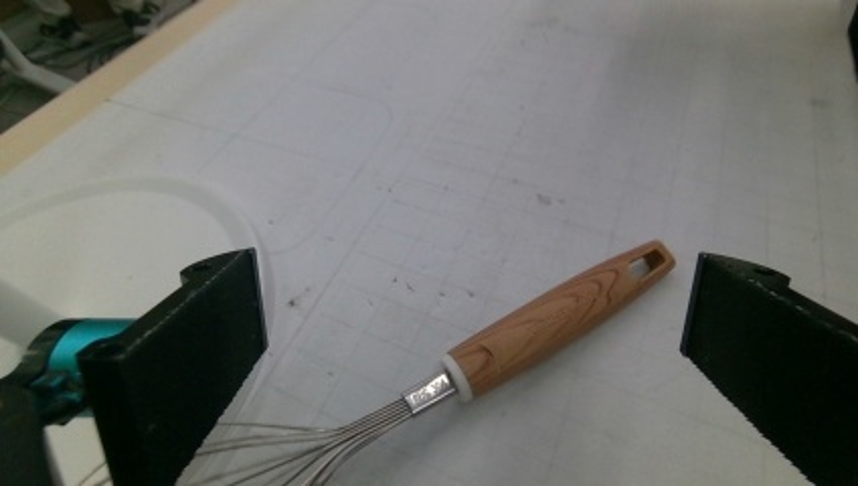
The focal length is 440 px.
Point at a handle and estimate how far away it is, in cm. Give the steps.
Position in the image: (569, 308)
Edges: (546, 292), (574, 339)
Size in the image = √((574 − 546)² + (339 − 292)²) = 55 px
Physical size ≈ 2.3 cm
Depth = focal length × physical size / size in the image = 440 × 2.3 / 55 = 18.4 cm
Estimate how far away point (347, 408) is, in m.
0.19
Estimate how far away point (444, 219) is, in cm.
24.6
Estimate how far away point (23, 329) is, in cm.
19.4
